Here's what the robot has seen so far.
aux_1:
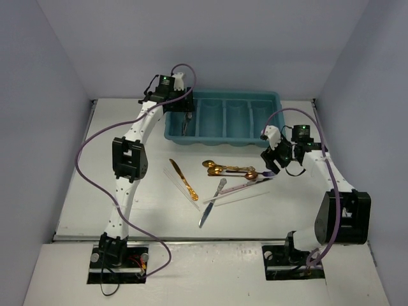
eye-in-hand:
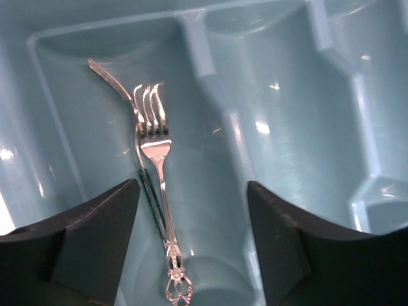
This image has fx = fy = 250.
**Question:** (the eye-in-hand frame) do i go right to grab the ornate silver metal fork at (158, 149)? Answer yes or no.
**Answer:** No

